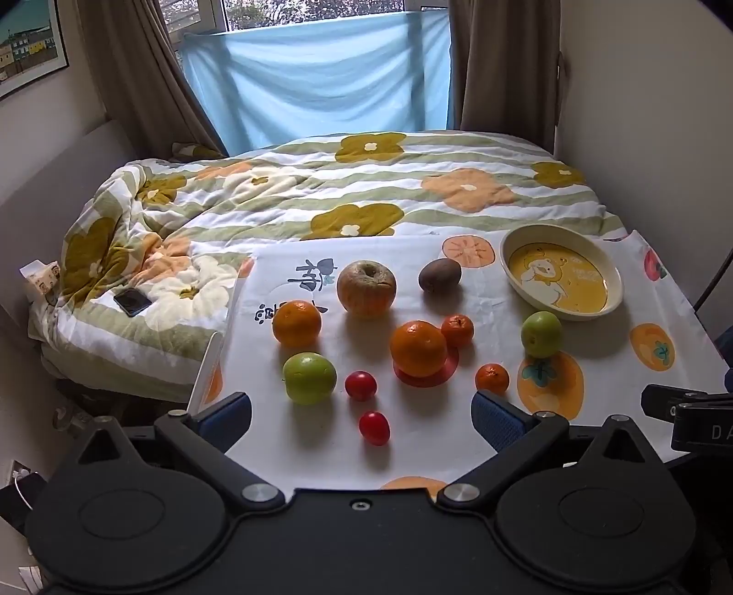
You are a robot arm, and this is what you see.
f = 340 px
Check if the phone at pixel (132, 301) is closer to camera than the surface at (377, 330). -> no
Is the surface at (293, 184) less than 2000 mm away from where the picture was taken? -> yes
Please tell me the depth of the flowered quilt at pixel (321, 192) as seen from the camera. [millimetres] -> 1068 mm
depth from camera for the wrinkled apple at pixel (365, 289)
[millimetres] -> 394 mm
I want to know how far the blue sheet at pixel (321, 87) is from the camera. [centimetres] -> 141.2 cm
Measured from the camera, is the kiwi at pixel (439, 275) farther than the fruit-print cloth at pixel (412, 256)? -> no
